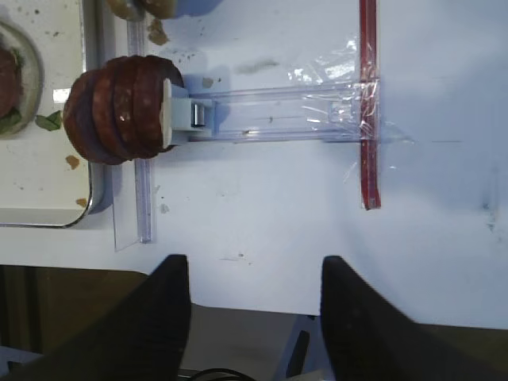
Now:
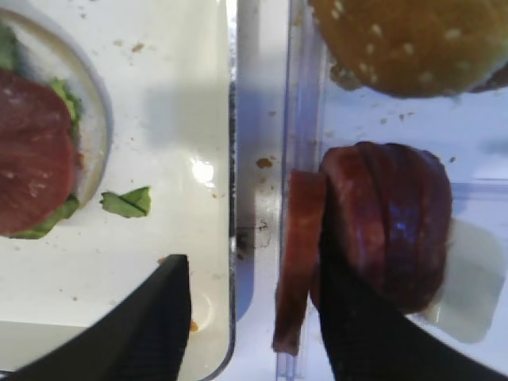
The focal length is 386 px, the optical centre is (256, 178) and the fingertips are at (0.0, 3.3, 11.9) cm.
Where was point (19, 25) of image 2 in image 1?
[1, 26]
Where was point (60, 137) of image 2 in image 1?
[10, 74]
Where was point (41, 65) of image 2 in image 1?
[7, 42]
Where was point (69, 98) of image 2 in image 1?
[16, 55]
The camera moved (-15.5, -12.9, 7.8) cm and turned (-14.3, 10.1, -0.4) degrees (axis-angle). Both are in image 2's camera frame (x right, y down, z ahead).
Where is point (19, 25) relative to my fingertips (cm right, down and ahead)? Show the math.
Match in image 1: (1, 26)
Lens distortion: small
With the camera's turn undone = (1, 26) rotated by (14.3, -10.1, 0.4) degrees = (-166, -144)
Shift in x = -166 − 19 = -185 px
Pixels from centre = -166 − 256 = -422 px
Depth = (focal length × move right − pixels from centre × move ahead) / shift = (386 × (-15.5) − (-422) × 7.8) / (-185) = (-5983 − (-3291.6)) / (-185) = -2691.4 / (-185) = 14.5 cm
Right of the camera = (x − centre x) × depth / focal length = (19 − 256) × 14.5 / 386 = -8.9 cm
Down from the camera = (y − centre y) × depth / focal length = (25 − 178) × 14.5 / 386 = -5.7 cm
Offset = (right, down, depth) − fingertips = (-8.9, -5.7, 14.5) − (0.0, 3.3, 11.9) = (-8.9, -9.0, 2.6) cm
If I closed now, would that point be between the fingertips? no
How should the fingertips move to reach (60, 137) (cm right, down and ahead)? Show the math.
Match in image 1: (10, 74)
Lens distortion: small
With the camera's turn undone = (10, 74) rotated by (14.3, -10.1, 0.4) degrees = (-138, -70)
Shift in y = -70 − 137 = -207 px
Pixels from centre = -70 − 178 = -248 px
Depth = (focal length × move down − pixels from centre × move ahead) / shift = (386 × (-12.9) − (-248) × 7.8) / (-207) = (-4979.4 − (-1934.4)) / (-207) = -3045 / (-207) = 14.7 cm
Right of the camera = (x − centre x) × depth / focal length = (60 − 256) × 14.7 / 386 = -7.5 cm
Down from the camera = (y − centre y) × depth / focal length = (137 − 178) × 14.7 / 386 = -1.6 cm
Offset = (right, down, depth) − fingertips = (-7.5, -1.6, 14.7) − (0.0, 3.3, 11.9) = (-7.5, -4.9, 2.8) cm
If I closed now, would that point be between the fingertips? no
